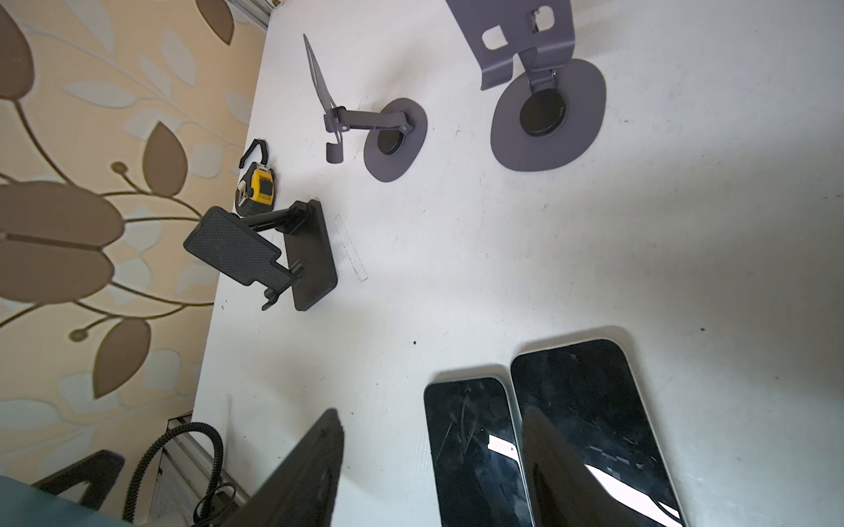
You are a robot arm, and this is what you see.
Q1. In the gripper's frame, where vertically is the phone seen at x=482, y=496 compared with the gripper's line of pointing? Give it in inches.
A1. 5 down

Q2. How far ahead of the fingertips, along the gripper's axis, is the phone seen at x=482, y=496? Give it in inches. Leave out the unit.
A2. 2

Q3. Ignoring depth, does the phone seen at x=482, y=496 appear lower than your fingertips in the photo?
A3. yes

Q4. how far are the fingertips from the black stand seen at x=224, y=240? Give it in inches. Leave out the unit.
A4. 11

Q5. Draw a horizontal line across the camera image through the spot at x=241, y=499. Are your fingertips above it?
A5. yes

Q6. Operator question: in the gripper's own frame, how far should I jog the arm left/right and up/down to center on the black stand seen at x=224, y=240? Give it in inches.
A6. 8 left / 1 down

